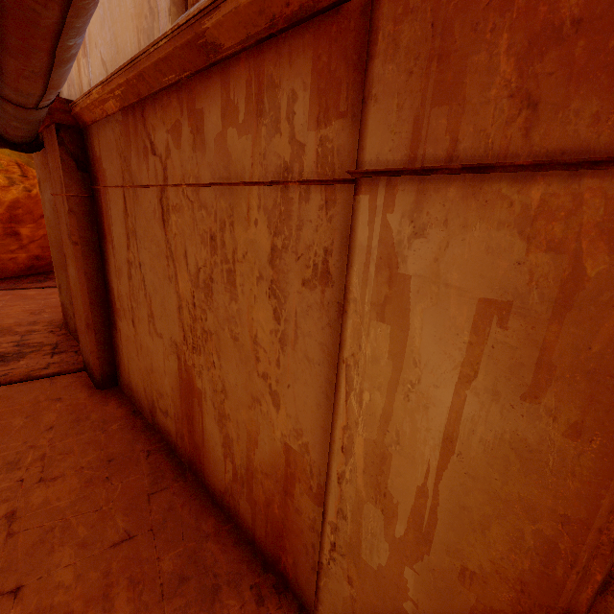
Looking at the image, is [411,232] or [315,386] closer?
[411,232]

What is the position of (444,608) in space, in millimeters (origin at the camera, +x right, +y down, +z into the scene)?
(572, 1254, 1276)

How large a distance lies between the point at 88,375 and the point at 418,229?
6218mm

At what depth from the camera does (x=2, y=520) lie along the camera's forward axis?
2.95m

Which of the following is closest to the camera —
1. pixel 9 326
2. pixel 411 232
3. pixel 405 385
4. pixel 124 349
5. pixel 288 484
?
pixel 411 232

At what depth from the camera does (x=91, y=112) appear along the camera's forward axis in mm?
3547

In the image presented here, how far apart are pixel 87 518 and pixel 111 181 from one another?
3.65 metres

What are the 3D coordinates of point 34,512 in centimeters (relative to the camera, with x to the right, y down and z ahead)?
(-270, 203, 303)

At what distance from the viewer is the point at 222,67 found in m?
1.96

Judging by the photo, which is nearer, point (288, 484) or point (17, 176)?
point (288, 484)

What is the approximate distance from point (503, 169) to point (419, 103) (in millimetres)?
355

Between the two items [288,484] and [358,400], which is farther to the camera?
[288,484]

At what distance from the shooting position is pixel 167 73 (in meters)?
2.31

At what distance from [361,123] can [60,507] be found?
429cm

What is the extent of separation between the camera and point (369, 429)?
4.52ft

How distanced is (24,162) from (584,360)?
16763mm

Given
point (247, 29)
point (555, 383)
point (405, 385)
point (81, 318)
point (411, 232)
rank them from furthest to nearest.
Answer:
point (81, 318) → point (247, 29) → point (405, 385) → point (411, 232) → point (555, 383)

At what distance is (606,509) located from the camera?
87 centimetres

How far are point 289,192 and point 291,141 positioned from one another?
262 mm

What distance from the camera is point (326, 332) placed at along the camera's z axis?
69.1 inches

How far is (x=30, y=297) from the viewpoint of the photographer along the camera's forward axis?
9.38 metres

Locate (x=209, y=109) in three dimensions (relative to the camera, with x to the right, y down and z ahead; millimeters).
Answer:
(-675, -1367, 2129)

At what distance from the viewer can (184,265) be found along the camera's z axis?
279 centimetres
